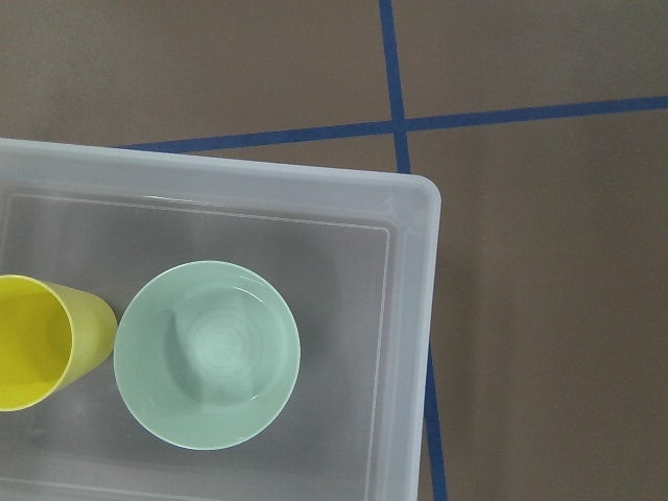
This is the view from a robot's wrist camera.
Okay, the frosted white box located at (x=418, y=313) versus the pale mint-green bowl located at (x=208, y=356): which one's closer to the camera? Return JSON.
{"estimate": "frosted white box"}
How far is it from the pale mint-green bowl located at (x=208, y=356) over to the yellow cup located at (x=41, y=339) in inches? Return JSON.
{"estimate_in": 4.6}
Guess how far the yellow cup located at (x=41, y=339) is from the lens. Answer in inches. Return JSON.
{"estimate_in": 13.5}
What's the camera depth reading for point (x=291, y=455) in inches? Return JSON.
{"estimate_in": 13.8}
